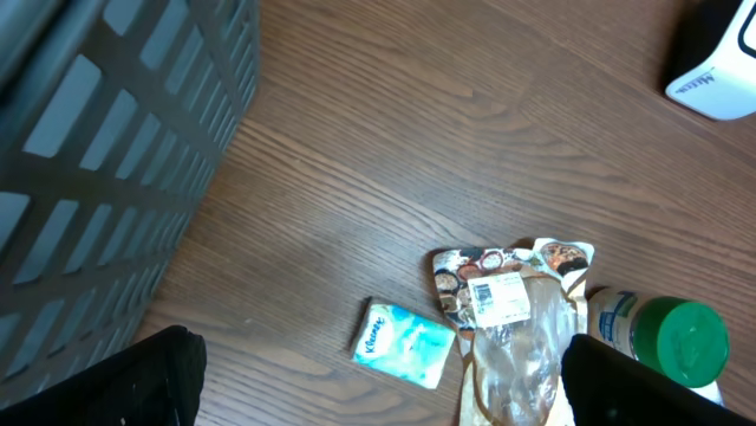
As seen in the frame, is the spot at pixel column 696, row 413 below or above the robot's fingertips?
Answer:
below
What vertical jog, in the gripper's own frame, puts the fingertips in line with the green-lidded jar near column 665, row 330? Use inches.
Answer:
5.3 down
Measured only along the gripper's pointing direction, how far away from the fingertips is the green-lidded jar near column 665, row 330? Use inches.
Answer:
5.9
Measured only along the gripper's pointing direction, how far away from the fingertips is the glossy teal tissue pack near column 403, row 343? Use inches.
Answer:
6.4
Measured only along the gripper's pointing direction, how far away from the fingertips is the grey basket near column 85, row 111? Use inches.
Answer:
1.5
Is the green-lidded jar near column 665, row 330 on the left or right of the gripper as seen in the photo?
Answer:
right
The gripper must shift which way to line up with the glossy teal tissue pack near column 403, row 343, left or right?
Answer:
right
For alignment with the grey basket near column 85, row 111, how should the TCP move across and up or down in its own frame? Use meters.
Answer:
0.082 to the left, 0.051 up
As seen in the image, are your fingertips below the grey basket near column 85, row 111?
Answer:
yes
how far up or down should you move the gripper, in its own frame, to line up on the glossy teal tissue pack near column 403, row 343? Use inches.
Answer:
6.2 down
